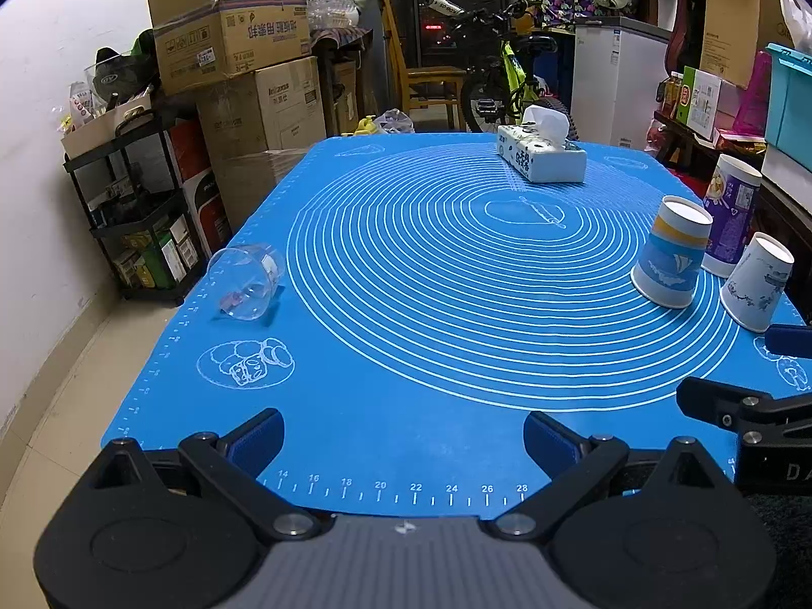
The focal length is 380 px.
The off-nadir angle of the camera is 49°.
